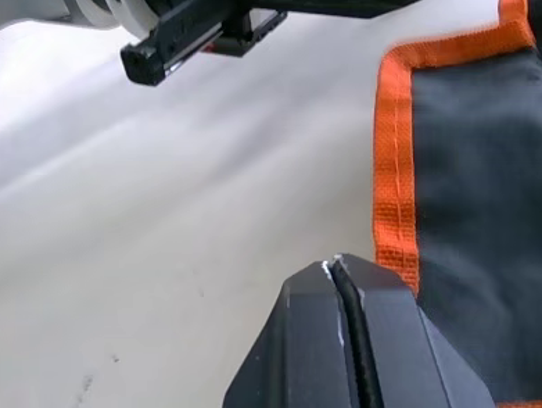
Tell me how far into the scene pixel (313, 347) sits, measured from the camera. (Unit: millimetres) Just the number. 66
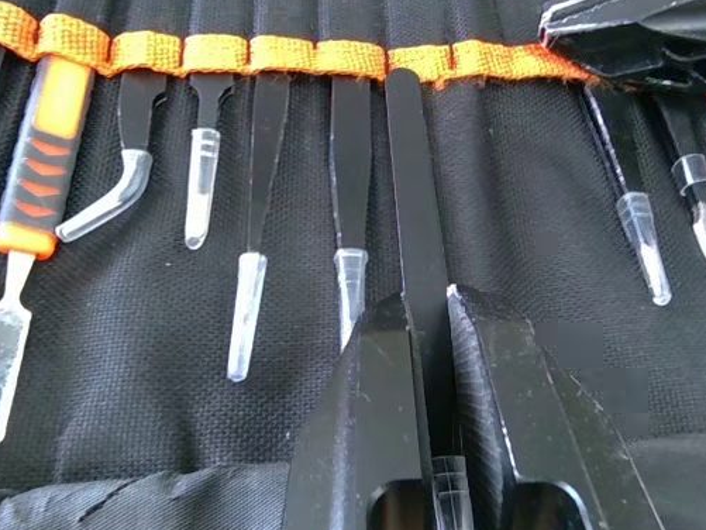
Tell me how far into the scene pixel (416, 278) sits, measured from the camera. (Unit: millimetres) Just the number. 109
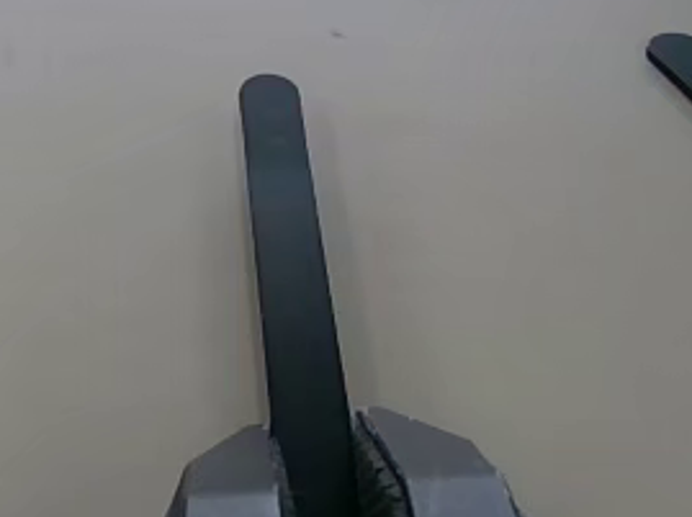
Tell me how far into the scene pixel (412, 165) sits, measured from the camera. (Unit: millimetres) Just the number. 141
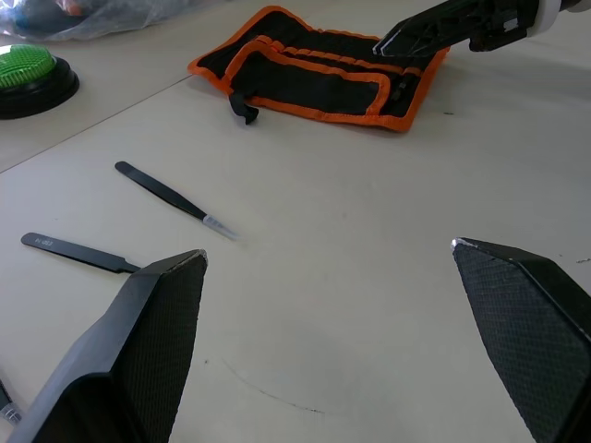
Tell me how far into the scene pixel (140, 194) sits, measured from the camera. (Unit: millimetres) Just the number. 243
